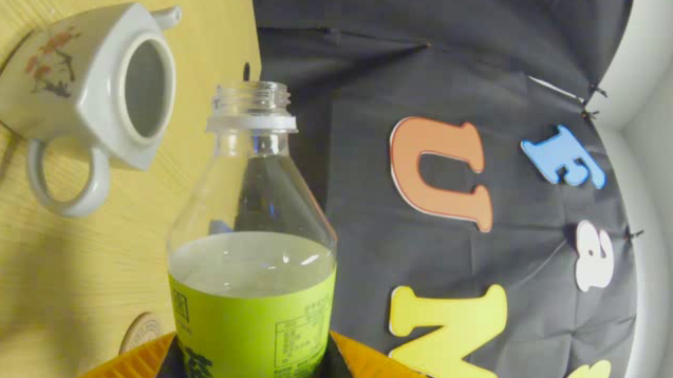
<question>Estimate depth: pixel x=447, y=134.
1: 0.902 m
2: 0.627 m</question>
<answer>1</answer>
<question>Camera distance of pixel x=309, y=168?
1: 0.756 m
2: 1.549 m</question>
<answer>1</answer>
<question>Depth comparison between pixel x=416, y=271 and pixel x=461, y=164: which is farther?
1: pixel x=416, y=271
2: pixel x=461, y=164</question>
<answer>2</answer>
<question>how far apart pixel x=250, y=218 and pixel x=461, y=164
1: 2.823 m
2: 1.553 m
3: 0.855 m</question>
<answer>3</answer>
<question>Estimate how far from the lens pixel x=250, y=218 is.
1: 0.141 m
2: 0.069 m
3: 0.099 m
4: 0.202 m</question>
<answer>3</answer>
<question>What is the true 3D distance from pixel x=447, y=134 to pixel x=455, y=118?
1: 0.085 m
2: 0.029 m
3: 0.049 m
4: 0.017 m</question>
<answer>1</answer>
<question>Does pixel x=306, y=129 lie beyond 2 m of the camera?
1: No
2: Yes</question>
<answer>1</answer>
